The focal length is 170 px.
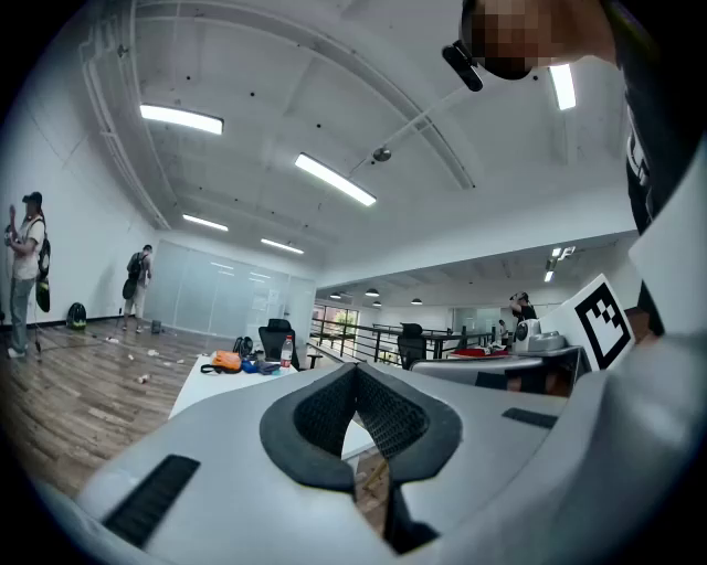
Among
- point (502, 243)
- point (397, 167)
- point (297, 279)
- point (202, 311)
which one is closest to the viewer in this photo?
point (502, 243)

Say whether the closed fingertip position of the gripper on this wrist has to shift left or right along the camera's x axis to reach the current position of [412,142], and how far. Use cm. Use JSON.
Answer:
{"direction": "right", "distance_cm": 83.4}

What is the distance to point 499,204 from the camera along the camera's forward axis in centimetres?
187.9

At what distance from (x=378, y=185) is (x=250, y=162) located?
2.668m

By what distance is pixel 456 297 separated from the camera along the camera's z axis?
4.798 m

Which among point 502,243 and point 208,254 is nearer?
point 502,243

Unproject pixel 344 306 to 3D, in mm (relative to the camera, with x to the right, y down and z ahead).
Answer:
(-426, 887, 5825)

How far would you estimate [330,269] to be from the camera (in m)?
5.480

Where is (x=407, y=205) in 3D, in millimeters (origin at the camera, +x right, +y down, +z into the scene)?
(1101, -1638, 3349)

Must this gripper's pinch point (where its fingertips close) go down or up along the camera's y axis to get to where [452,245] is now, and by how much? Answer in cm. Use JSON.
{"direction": "up", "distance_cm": 62.9}

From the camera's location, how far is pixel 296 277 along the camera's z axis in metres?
5.728

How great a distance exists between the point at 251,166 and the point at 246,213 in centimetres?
165.7

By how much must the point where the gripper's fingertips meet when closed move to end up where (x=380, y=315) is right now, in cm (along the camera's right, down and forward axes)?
(84.9, 114.2, 564.7)

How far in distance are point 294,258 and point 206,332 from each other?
3701 mm

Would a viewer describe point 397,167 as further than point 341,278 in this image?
No

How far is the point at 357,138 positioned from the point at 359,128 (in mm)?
177

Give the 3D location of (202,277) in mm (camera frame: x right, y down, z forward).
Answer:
(-4479, -107, 3857)

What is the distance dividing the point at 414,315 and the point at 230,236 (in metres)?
6.565

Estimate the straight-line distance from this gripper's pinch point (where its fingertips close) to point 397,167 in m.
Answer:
3.226

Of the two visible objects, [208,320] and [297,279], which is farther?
[297,279]

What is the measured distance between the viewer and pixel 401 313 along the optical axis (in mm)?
5480

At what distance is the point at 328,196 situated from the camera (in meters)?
3.609

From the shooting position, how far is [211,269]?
4046 mm

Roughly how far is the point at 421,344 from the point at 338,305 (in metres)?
4.216

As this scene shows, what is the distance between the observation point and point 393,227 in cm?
355.1

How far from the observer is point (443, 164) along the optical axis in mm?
2016

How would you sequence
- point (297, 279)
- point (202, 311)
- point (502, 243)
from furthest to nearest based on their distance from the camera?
point (297, 279)
point (202, 311)
point (502, 243)
